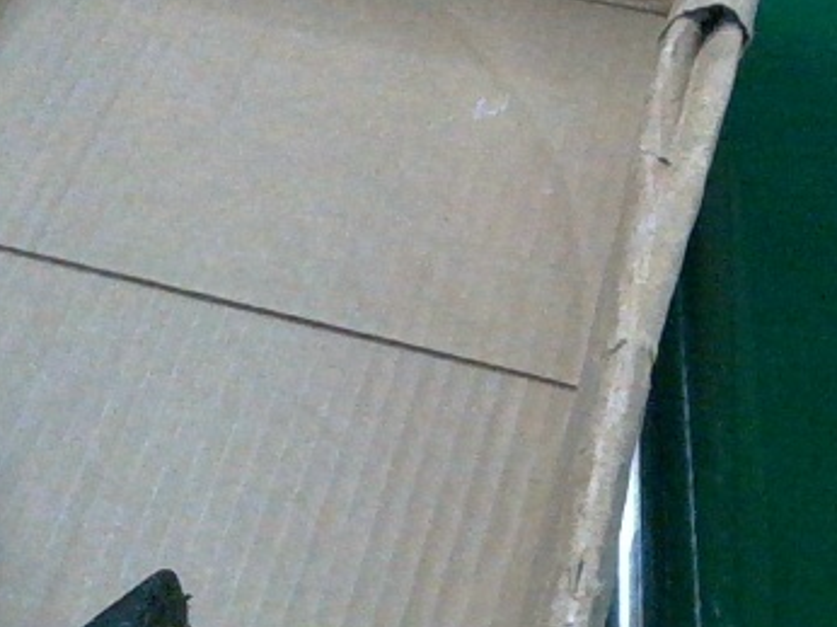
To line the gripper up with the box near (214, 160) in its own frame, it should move 11.2 centimeters to the left and 2.5 centimeters down.
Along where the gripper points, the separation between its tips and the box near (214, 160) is 24.0 centimeters.
